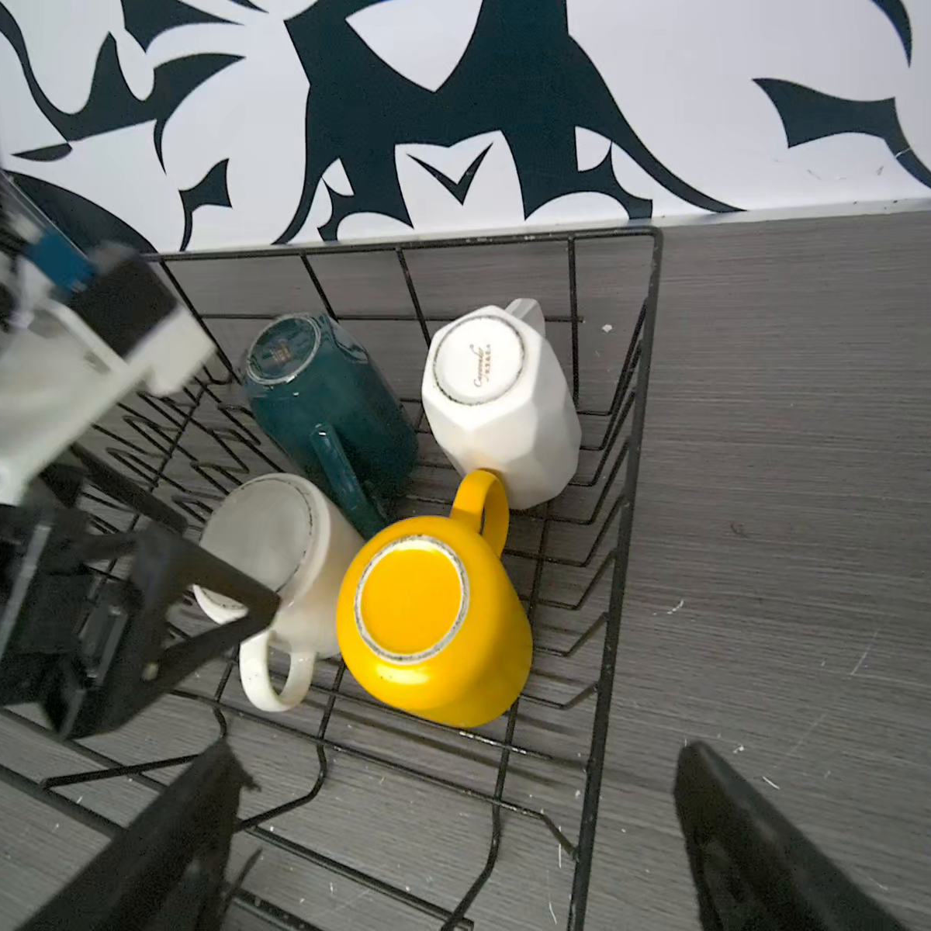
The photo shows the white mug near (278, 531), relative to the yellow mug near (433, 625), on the left.
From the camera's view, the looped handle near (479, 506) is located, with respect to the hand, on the right.
